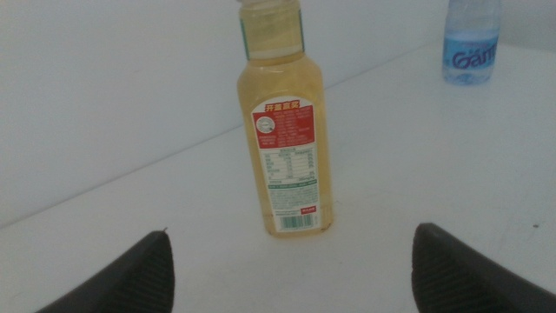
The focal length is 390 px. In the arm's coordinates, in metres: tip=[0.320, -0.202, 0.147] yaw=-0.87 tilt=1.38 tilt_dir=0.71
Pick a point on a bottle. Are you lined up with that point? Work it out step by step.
Bottle: at (281, 89)
Where the gripper would land if lowered straight down: below the image
Offset right in the image ~ -0.001 m
Offset up in the image ~ 0.150 m
Image right, in the arm's axes = (cos(yaw), sin(yaw)) = (cos(-0.87), sin(-0.87)) = (0.645, -0.764)
Image up, in the arm's axes = (-sin(yaw), cos(yaw)) = (0.764, 0.645)
Move = offset right * image right + offset up * image up = -0.001 * (0.645, -0.764) + 0.150 * (0.764, 0.645) = (0.114, 0.098) m
Target = tip + move = (0.320, -0.202) + (0.114, 0.098) = (0.434, -0.104) m
Length of the move = sqrt(0.114**2 + 0.098**2) = 0.150 m
Lined up (within 0.02 m)? 0.150 >= 0.02, so no
